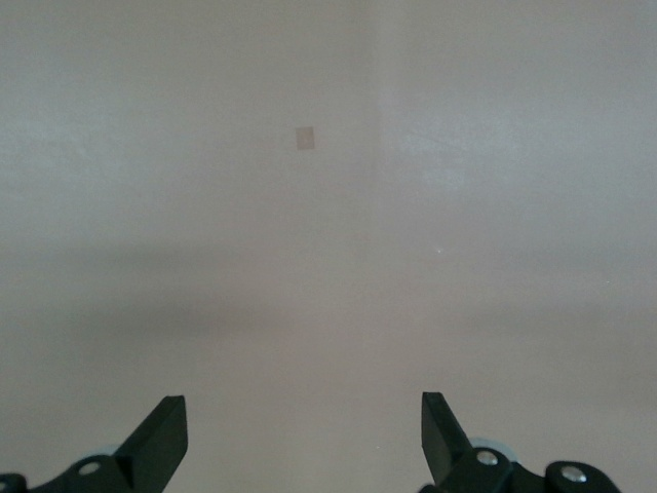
Prompt: i need the depth for the spot at pixel (x=566, y=50)
(a) 53.1cm
(b) 24.4cm
Response: a

Prompt: What's the camera's distance to the spot at pixel (x=204, y=313)?
(a) 56.4cm
(b) 83.3cm
Response: a

Prompt: Quick one: depth of the spot at pixel (x=22, y=120)?
(a) 25.0cm
(b) 50.8cm
Response: b

